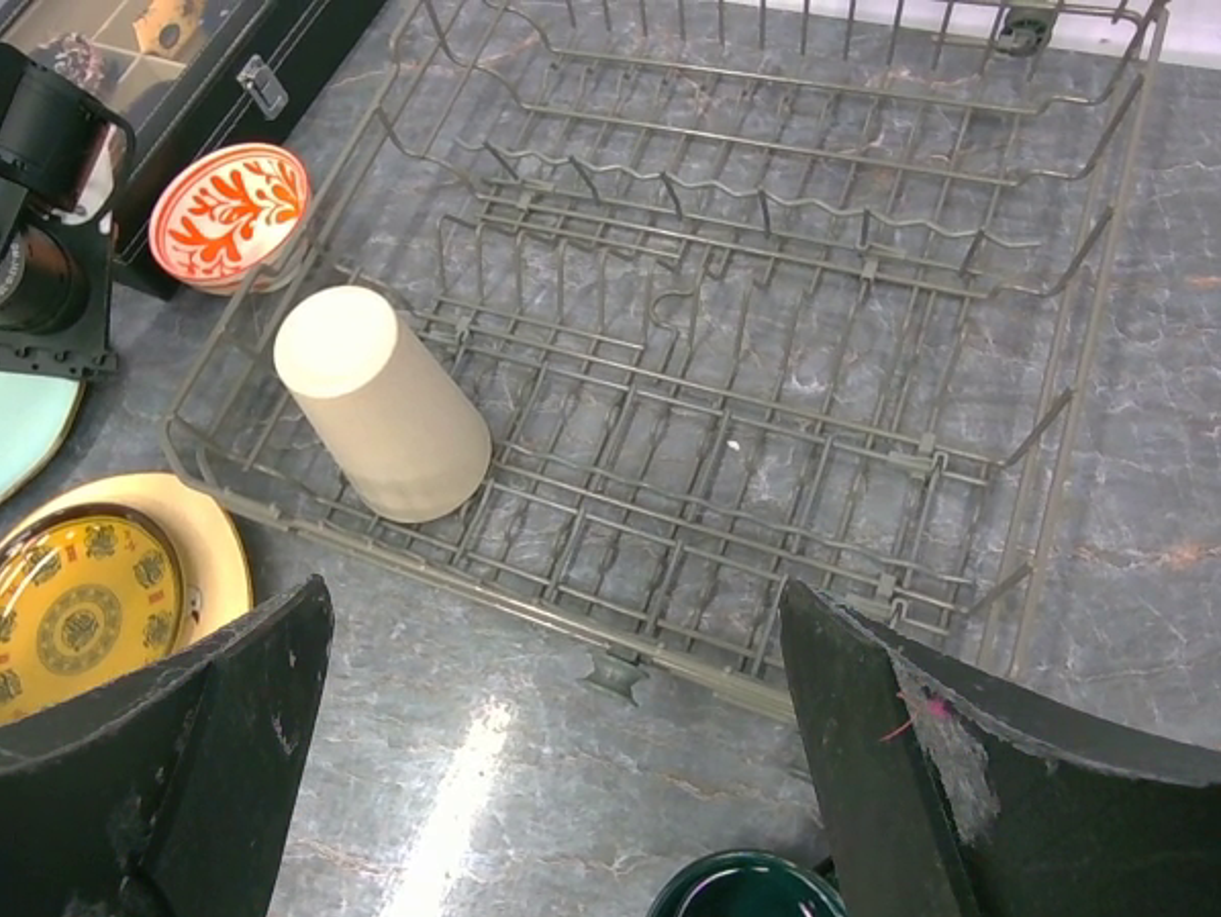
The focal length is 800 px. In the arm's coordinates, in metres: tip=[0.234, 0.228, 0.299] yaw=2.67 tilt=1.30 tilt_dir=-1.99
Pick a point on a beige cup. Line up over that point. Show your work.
Beige cup: at (407, 438)
Spot straight below the gripper: (670, 761)
Offset right in the image ≈ -0.113 m
Offset up in the image ≈ 0.147 m
Image right, in the arm's axes = (cos(yaw), sin(yaw)) = (cos(2.67), sin(2.67)) = (-0.891, 0.454)
Image up, in the arm's axes = (-sin(yaw), cos(yaw)) = (-0.454, -0.891)
Move = offset right × image right + offset up × image up = -0.113 × (-0.891, 0.454) + 0.147 × (-0.454, -0.891) = (0.034, -0.182) m
New position = tip + move = (0.234, 0.228) + (0.034, -0.182) = (0.268, 0.046) m
Distance to move = √(0.034² + (-0.182)²) = 0.185 m
Lined up before the move (within 0.02 m)? 0.185 ≥ 0.02, so no
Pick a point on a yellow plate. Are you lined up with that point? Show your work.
Yellow plate: at (197, 525)
Spot straight below the gripper: (670, 761)
Offset right in the image ≈ -0.273 m
Offset up in the image ≈ 0.140 m
Image right, in the arm's axes = (cos(yaw), sin(yaw)) = (cos(2.67), sin(2.67)) = (-0.891, 0.454)
Image up, in the arm's axes = (-sin(yaw), cos(yaw)) = (-0.454, -0.891)
Move = offset right × image right + offset up × image up = -0.273 × (-0.891, 0.454) + 0.140 × (-0.454, -0.891) = (0.180, -0.249) m
New position = tip + move = (0.234, 0.228) + (0.180, -0.249) = (0.414, -0.021) m
Distance to move = √(0.180² + (-0.249)²) = 0.307 m
Lined up (within 0.02 m)? 0.307 ≥ 0.02, so no
